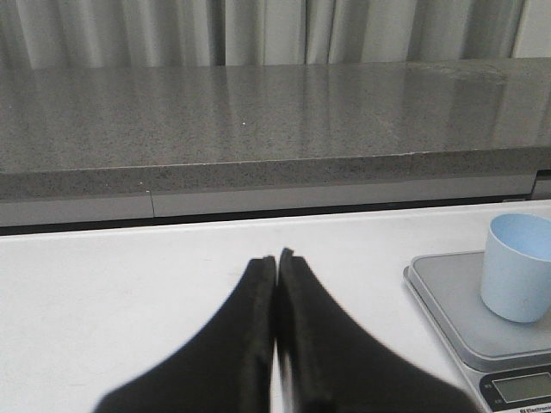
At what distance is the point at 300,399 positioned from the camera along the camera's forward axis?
0.225 ft

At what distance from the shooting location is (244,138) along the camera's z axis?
0.656 m

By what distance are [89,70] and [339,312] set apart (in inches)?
45.45

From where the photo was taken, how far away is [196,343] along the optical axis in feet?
0.245

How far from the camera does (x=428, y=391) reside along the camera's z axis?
0.060 metres

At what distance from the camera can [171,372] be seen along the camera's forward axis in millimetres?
66

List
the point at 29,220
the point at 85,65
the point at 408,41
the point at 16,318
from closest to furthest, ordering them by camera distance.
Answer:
the point at 16,318, the point at 29,220, the point at 85,65, the point at 408,41

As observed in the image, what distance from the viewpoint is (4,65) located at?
3.526 feet

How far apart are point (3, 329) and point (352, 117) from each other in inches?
22.95

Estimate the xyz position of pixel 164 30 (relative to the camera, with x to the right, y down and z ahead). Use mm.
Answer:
(-285, -402, 1089)

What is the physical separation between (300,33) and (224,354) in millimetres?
1129

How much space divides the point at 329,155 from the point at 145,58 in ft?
2.375

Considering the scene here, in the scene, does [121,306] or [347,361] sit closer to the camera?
[347,361]

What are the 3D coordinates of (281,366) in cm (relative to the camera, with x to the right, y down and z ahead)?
(0.1, 4.3, 10.3)

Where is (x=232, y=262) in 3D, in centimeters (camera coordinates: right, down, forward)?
(-5.5, 9.6, 53.6)

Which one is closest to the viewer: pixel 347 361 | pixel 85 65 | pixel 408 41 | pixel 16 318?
pixel 347 361

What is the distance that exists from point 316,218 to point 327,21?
682 mm

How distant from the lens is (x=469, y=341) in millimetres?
383

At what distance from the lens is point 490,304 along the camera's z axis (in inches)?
16.11

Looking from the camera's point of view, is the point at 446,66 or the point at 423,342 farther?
the point at 446,66

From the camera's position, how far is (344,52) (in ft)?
3.818

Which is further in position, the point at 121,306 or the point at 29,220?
the point at 29,220

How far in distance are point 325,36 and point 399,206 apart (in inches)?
25.01
